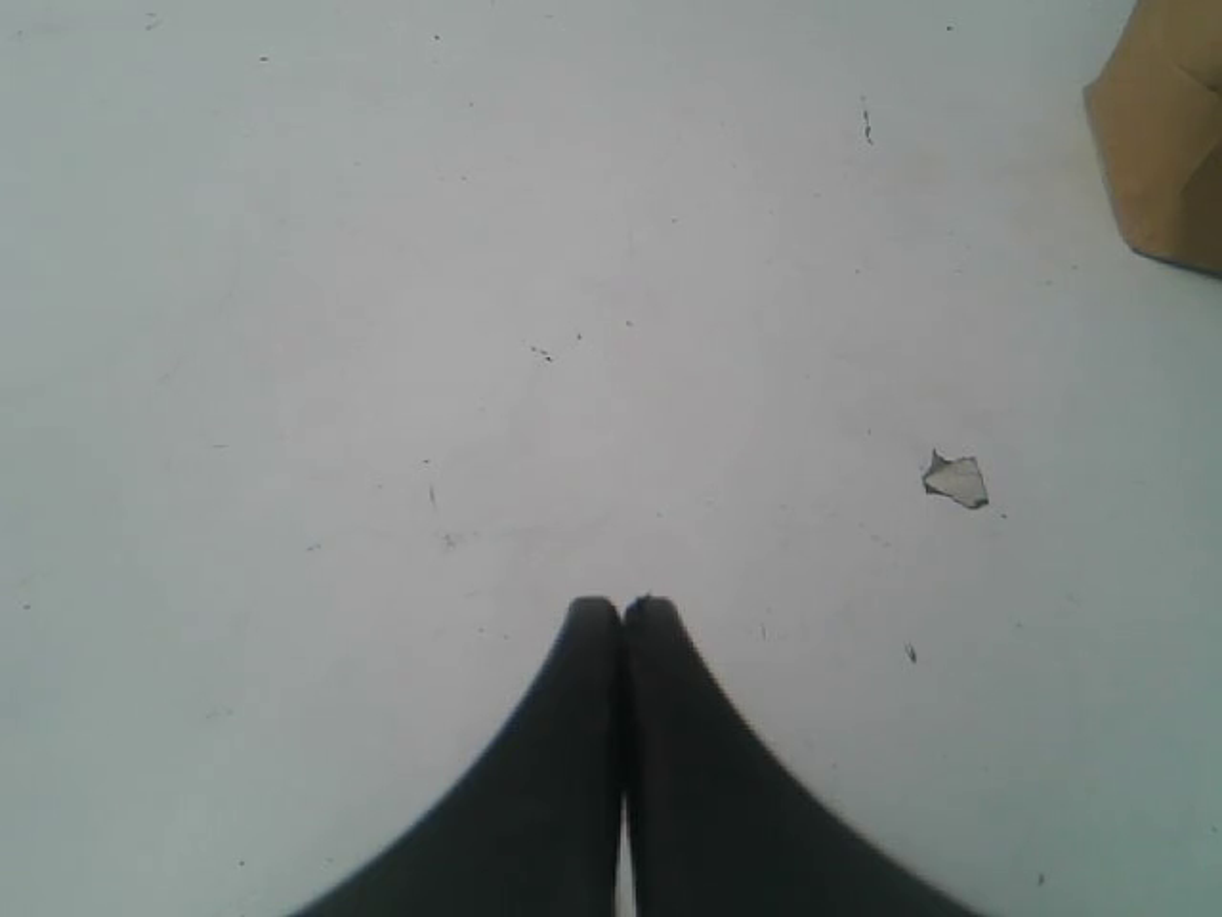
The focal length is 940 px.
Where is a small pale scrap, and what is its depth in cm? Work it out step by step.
Pixel: (957, 478)
Endpoints: (931, 467), (986, 489)
Apparent size = √((986 - 931)² + (489 - 467)²) = 59 px
Real size ≈ 1.8 cm
Depth = focal length · real size / apparent size = 940 · 1.8 / 59 = 28.7 cm
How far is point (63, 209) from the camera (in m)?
0.32
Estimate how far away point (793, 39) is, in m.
0.48
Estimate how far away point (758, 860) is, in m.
0.07
